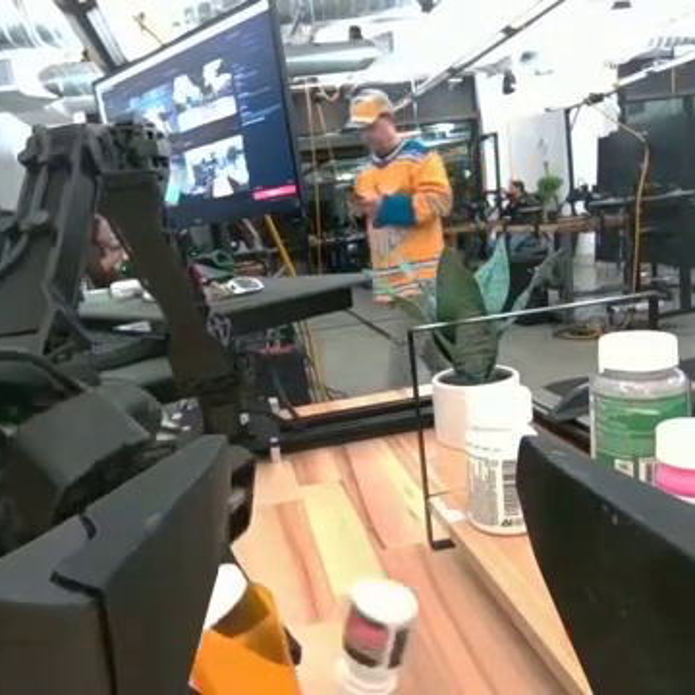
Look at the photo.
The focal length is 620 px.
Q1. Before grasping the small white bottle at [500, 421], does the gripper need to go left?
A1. no

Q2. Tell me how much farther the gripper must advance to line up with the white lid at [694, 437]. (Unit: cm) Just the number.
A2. 21.5

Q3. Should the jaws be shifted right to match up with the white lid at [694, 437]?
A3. yes

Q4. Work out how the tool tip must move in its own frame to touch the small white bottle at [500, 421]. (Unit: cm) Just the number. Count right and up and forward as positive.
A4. (10.5, -13.0, 26.8)

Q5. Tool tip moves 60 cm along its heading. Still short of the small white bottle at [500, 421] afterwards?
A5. no

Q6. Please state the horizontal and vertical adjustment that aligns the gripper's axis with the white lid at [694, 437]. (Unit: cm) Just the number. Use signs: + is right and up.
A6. (19.9, -11.3)

